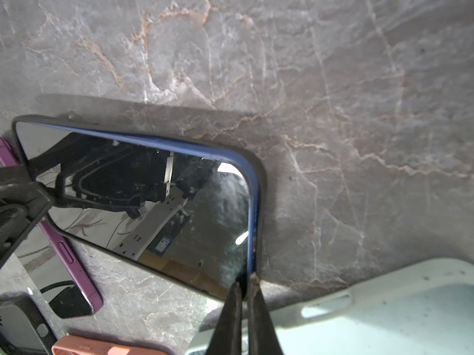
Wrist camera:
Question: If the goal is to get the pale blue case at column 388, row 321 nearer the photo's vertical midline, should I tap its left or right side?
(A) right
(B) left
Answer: A

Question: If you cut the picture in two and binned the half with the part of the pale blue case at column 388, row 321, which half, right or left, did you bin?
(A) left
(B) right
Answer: B

